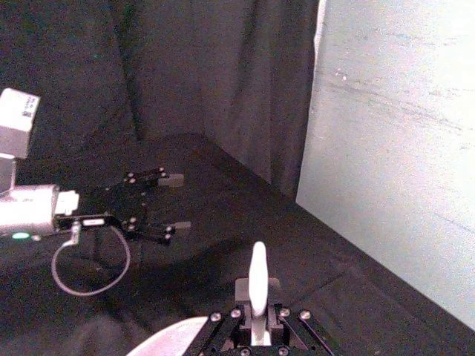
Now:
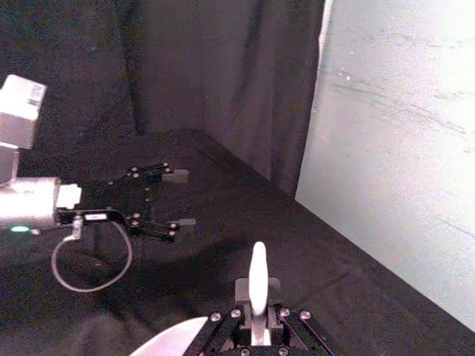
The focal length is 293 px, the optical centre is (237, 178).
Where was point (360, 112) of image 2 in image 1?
[357, 111]
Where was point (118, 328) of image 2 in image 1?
[117, 330]
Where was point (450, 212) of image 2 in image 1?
[449, 209]
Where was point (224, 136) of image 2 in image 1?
[223, 139]
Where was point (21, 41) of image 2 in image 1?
[20, 50]
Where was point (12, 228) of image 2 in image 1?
[13, 235]
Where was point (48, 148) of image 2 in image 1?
[49, 155]
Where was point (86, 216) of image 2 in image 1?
[84, 222]
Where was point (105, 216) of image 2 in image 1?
[102, 222]
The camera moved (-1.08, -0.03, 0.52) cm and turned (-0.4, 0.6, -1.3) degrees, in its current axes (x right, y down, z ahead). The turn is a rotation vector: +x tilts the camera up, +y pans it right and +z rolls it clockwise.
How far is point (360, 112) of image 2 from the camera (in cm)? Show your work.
Same point in image 1: (357, 111)
Lens distortion: small
Without the rotation = (357, 111) rotated by (0.4, -0.6, 1.3) degrees = (355, 112)
Disparity in x = 355 − 360 = -5 px, too small to triangulate
Estimated depth ≈ 74.3 cm
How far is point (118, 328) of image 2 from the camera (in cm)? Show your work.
Same point in image 1: (117, 330)
Lens distortion: small
Without the rotation = (117, 330) rotated by (0.4, -0.6, 1.3) degrees = (110, 325)
Disparity in x = 110 − 118 = -8 px, too small to triangulate
Estimated depth ≈ 33.1 cm
